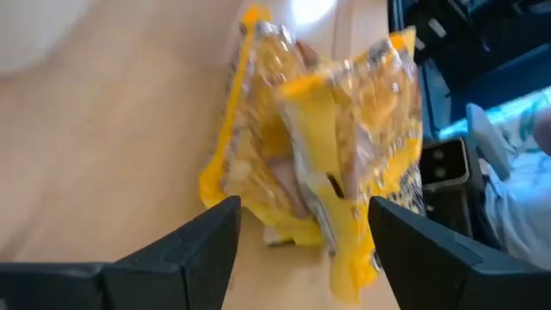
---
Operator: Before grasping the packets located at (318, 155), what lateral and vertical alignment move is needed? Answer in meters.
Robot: 0.009 m right, then 0.012 m up.
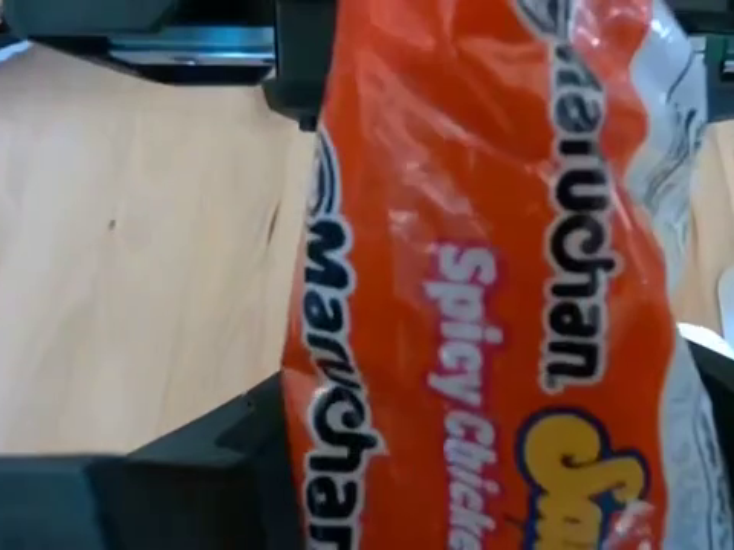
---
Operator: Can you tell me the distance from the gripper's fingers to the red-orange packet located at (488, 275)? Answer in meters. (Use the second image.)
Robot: 0.052 m.
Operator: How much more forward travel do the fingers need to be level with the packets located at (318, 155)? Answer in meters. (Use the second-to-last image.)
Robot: 0.025 m.
